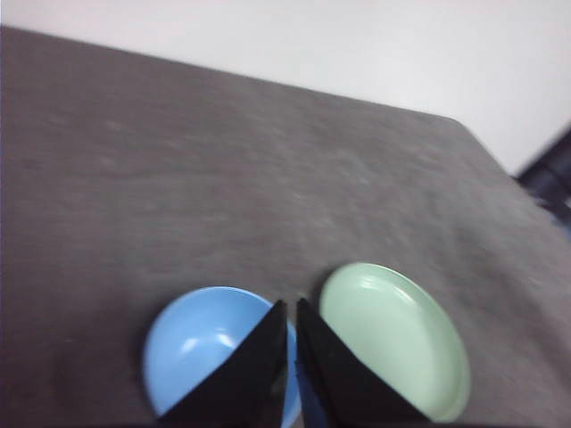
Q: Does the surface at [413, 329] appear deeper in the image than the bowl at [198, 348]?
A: Yes
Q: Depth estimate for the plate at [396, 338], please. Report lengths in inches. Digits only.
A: 19.7
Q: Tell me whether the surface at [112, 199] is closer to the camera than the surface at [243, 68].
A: Yes
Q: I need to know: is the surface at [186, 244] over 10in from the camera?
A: Yes
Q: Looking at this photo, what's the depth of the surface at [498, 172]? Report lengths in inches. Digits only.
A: 41.6
